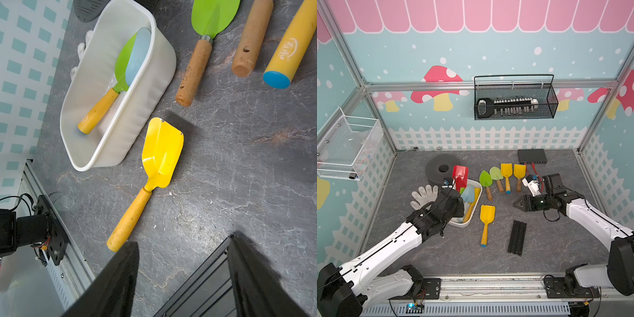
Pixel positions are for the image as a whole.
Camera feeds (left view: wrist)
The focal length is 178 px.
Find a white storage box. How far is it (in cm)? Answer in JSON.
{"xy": [142, 110], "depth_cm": 26.2}
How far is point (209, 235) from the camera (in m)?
0.216
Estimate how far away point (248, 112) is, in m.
0.205
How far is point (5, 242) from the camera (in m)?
0.357
